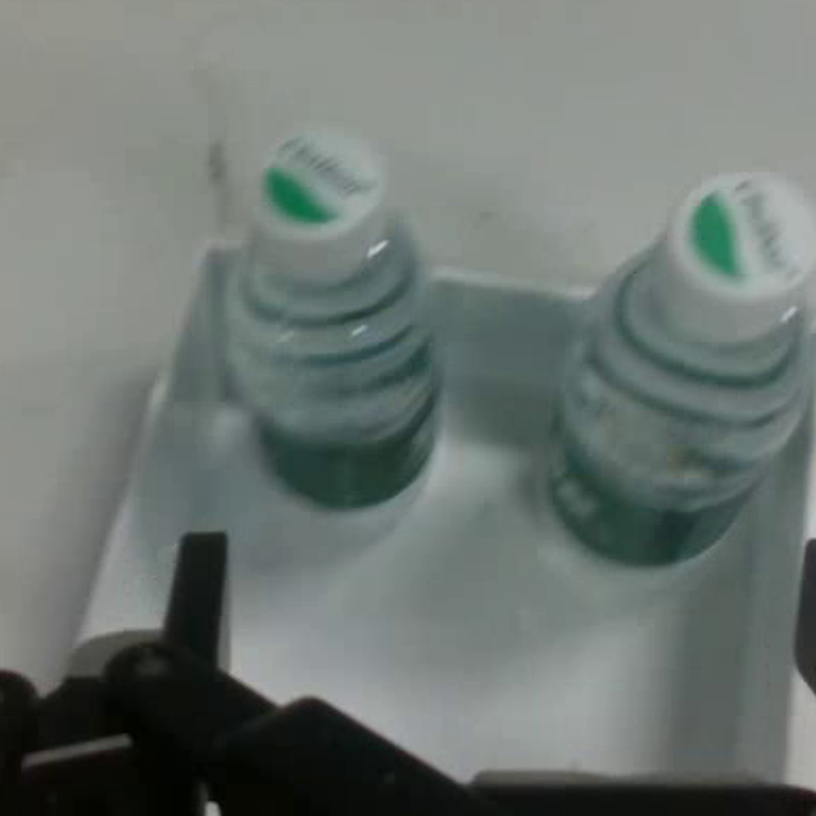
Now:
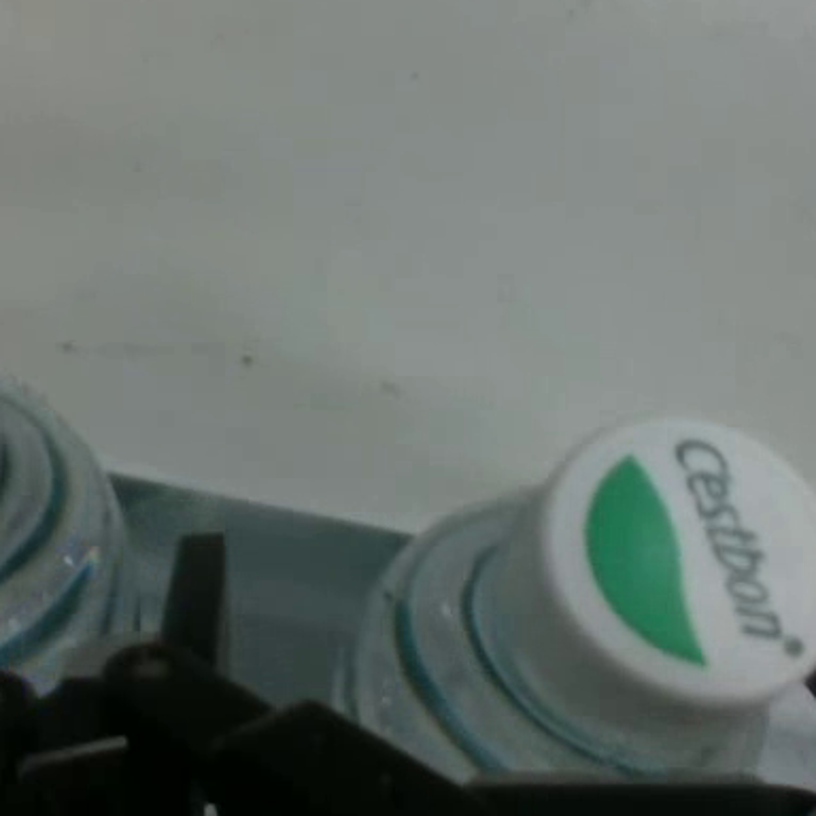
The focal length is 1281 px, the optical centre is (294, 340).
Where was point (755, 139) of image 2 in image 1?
out of view
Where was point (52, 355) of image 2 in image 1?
hidden
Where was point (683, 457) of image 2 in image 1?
[739, 191]
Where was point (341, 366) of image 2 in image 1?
[551, 215]
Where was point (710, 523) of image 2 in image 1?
[752, 221]
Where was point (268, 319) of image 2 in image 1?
[496, 186]
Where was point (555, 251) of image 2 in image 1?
[709, 122]
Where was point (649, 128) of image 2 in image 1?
[782, 23]
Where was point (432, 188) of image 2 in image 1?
[613, 82]
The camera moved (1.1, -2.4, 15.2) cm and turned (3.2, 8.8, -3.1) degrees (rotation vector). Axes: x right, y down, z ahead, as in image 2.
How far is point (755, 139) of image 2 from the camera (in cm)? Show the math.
Match in image 1: out of view, so can't triangulate
Depth: about 38.4 cm
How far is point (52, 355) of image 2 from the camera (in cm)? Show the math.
Match in image 1: hidden, so can't triangulate
Depth: about 34.0 cm
